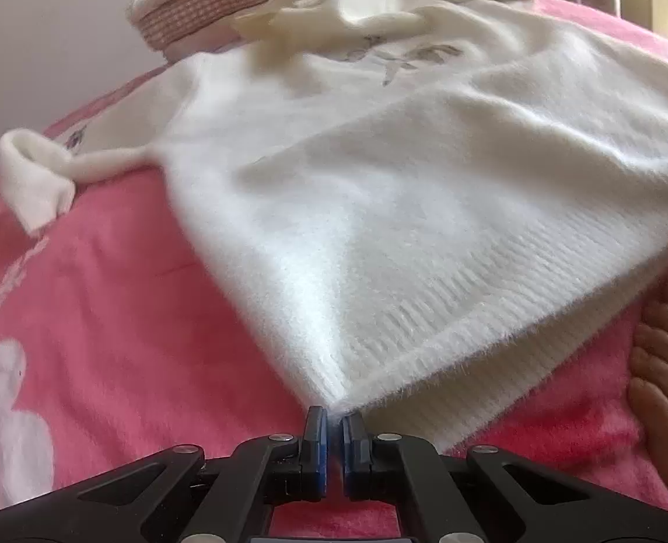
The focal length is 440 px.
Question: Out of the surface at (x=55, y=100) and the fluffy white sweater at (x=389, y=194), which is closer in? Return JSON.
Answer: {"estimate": "fluffy white sweater at (x=389, y=194)"}

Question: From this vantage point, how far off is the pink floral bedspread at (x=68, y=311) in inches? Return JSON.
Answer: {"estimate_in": 10.1}

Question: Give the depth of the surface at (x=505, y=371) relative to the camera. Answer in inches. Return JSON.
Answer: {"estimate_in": 6.0}

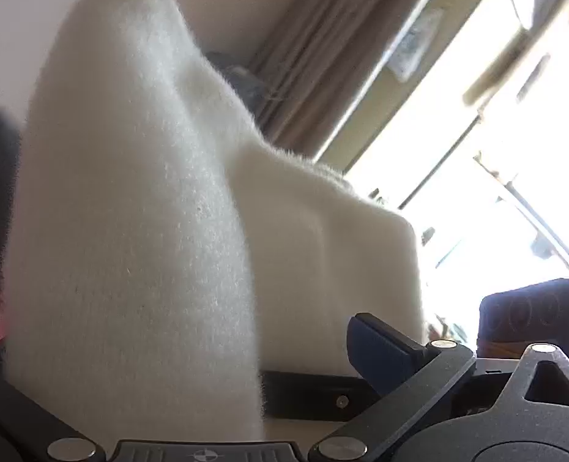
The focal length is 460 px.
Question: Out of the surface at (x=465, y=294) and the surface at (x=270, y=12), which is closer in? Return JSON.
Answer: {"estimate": "surface at (x=270, y=12)"}

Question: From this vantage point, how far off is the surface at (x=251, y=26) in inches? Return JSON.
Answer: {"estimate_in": 59.4}

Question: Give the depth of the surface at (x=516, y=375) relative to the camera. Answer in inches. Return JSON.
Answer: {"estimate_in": 3.4}

